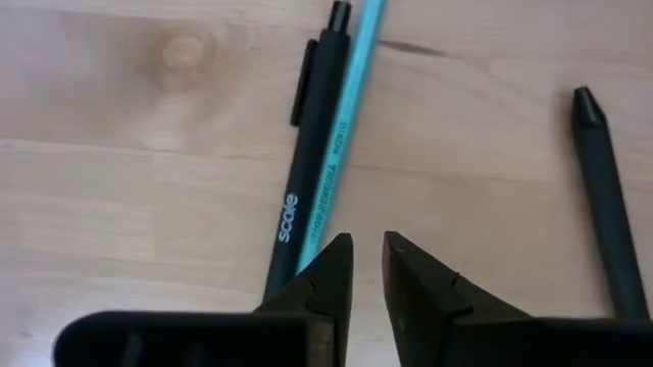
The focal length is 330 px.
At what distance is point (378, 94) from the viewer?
4.66 inches

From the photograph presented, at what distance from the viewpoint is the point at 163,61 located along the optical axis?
11.9 centimetres

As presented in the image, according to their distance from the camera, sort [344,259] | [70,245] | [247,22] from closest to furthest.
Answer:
[344,259]
[247,22]
[70,245]

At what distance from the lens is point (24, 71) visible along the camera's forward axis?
0.122 metres

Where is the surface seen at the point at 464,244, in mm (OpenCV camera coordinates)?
(54, 23, 131)

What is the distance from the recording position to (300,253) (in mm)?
125

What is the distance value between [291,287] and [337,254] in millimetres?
20

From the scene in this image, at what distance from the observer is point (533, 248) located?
0.427 ft

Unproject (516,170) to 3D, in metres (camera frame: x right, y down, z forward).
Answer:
(0.070, -0.006, 0.123)

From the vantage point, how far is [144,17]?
0.379ft

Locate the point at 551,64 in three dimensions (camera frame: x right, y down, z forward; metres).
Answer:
(0.077, -0.043, 0.113)

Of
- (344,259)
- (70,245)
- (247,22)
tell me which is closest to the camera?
(344,259)

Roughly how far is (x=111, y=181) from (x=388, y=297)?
0.379 ft

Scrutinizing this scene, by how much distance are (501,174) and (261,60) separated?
0.098 meters

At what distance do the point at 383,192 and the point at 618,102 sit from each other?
88 mm

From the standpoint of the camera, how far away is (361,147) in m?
0.123

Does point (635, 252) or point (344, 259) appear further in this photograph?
point (635, 252)

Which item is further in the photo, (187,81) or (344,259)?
(187,81)

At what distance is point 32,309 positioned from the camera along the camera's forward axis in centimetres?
14.9

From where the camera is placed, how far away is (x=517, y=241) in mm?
130

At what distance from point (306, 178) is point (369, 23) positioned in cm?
5.7

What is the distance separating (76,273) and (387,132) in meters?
0.146
